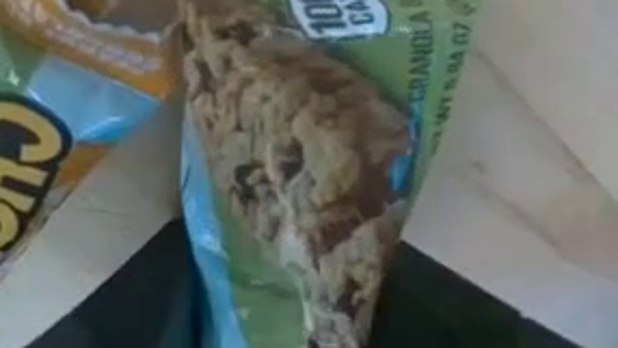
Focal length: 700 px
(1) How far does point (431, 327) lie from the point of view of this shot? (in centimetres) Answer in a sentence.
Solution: Point (431, 327) appears at a camera distance of 7.4 centimetres.
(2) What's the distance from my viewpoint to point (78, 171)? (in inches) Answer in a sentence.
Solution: The depth of point (78, 171) is 3.4 inches.
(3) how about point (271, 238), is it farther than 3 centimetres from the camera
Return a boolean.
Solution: True
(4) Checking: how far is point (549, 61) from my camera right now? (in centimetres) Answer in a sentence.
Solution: The estimated depth of point (549, 61) from the camera is 10.9 centimetres.
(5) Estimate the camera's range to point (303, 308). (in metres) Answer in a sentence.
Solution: The z-distance from the camera to point (303, 308) is 0.084 metres.
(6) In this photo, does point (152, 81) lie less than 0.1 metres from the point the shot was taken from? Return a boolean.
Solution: True
